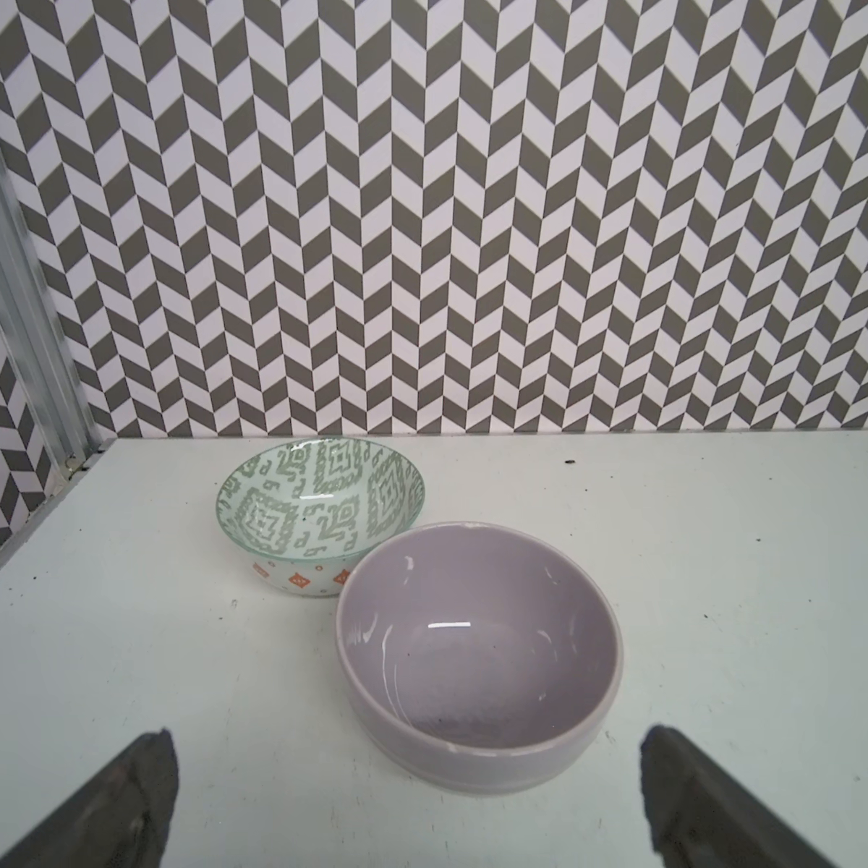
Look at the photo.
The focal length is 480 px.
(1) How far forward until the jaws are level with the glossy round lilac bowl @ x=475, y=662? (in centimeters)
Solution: 11.9 cm from the fingertips.
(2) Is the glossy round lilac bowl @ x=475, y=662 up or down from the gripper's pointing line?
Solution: You'd move down.
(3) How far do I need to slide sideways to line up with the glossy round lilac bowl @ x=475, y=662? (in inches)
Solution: Roughly 1.8 in right.
